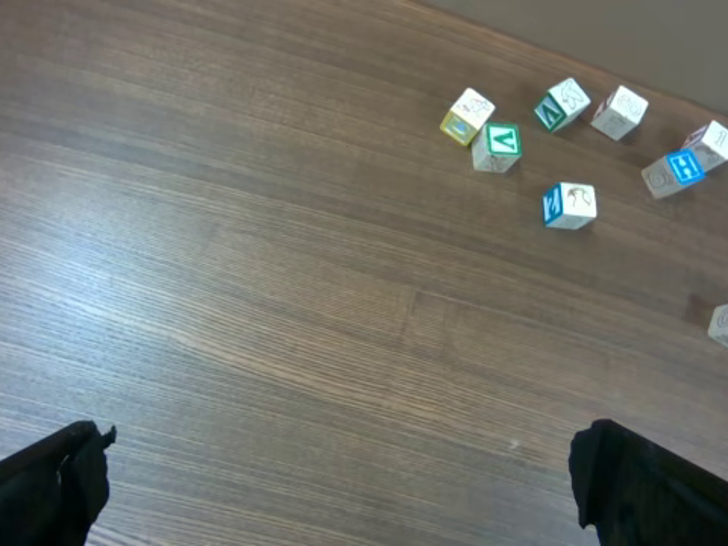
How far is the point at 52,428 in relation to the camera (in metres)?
0.323

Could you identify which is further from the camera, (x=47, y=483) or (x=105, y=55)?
(x=105, y=55)

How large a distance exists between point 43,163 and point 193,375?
0.680ft

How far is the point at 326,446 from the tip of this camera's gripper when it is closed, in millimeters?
274

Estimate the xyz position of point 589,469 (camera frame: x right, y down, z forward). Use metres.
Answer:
(0.043, 0.038, 0.096)

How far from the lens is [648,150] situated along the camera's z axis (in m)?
0.486

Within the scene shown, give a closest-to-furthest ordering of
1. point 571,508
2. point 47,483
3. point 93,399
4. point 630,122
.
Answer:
point 47,483 < point 93,399 < point 571,508 < point 630,122

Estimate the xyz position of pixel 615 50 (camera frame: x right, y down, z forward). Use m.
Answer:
(0.242, -0.215, 0.481)

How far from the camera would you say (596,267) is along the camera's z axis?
1.432ft

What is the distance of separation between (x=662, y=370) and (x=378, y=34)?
1.291 feet

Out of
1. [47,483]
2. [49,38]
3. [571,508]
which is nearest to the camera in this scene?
[47,483]

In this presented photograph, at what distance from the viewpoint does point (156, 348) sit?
351 millimetres

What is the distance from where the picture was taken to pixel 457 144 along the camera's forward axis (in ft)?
1.472

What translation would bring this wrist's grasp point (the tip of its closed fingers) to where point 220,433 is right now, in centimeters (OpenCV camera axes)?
(-9.7, 7.9, 24.7)

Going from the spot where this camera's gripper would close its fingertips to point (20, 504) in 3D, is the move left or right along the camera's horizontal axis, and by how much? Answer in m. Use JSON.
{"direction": "left", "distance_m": 0.046}

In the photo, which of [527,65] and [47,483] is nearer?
[47,483]

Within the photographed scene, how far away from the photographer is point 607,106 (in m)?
0.459

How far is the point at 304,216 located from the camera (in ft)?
1.317

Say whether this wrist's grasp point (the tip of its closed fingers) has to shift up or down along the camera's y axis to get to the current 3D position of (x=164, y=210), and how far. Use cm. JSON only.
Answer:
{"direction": "up", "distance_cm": 8.4}

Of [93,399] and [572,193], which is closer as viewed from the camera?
[93,399]

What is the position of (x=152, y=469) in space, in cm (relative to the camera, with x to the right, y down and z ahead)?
(-14.4, 13.4, 32.7)

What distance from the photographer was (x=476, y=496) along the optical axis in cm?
36.1

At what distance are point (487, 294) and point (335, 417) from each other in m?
0.159

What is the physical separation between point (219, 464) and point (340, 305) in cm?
14.4

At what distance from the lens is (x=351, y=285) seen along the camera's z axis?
1.283 feet

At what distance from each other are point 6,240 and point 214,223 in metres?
0.151

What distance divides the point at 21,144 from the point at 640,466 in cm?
45.2
